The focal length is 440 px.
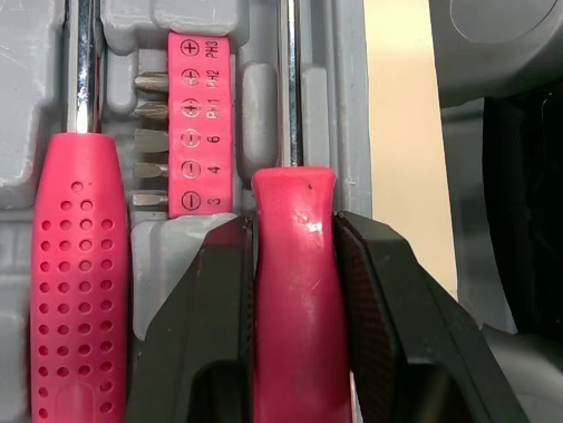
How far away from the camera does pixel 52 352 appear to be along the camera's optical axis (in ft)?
0.339

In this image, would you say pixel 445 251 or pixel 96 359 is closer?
pixel 96 359

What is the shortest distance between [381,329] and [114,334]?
7.1 cm

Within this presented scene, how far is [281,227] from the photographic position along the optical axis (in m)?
0.090

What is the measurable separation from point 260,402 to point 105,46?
0.312 ft

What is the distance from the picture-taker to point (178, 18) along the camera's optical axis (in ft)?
0.371

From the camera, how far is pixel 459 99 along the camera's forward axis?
28.6cm

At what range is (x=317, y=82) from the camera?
122 millimetres

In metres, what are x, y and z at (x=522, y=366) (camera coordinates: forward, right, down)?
(0.243, 0.128, 0.082)

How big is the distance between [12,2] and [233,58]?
59 millimetres

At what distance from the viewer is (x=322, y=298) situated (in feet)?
0.280

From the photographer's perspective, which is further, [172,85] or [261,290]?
[172,85]

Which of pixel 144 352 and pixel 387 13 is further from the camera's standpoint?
pixel 387 13

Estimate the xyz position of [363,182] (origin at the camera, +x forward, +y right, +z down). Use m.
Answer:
(0.117, 0.021, -0.008)

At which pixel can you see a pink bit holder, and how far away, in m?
(190, 118), 0.112 m

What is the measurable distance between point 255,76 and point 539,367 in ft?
0.724

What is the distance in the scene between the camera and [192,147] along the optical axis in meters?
0.112

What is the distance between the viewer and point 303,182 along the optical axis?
0.093m
